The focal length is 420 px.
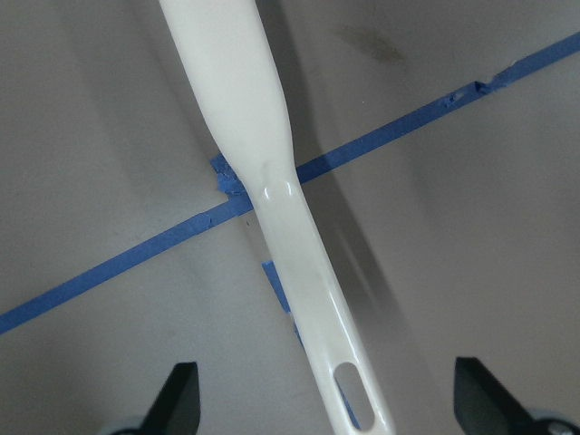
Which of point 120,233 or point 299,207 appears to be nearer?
point 299,207

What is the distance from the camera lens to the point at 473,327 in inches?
10.46

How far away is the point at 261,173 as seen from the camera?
0.178m

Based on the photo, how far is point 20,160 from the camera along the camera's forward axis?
0.750 feet

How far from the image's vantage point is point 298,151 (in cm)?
24.2

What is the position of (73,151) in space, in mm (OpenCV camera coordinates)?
(-119, -36, 231)

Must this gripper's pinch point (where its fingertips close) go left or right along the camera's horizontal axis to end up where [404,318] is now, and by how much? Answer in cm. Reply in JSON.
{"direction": "right", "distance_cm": 5.8}

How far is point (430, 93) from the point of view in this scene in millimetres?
244

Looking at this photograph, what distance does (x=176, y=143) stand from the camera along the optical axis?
235 millimetres

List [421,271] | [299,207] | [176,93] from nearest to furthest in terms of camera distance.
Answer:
[299,207] → [176,93] → [421,271]

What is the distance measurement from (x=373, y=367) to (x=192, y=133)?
0.179 meters

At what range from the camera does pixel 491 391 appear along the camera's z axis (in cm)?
11.9

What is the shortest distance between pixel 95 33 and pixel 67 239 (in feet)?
0.372

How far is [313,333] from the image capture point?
17.7 cm

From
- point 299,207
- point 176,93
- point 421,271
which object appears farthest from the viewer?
point 421,271

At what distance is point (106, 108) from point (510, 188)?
23.9 cm

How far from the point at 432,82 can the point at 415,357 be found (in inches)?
6.60

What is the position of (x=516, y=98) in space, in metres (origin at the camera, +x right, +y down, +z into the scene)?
(0.133, -0.071, 0.249)

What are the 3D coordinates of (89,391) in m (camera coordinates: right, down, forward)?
(-0.120, 0.103, 0.249)

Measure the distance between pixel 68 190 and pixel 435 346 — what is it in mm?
237

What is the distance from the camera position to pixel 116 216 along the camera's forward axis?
237 mm

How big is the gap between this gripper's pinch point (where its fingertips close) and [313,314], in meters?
0.025

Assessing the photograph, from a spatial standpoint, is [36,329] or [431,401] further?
[431,401]

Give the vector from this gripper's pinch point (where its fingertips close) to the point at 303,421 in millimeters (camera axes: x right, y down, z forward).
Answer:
(-5, 70, 103)

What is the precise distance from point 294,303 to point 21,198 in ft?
0.542

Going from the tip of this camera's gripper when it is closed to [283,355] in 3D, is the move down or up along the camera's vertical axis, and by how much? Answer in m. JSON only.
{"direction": "down", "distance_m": 0.027}

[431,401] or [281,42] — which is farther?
[431,401]
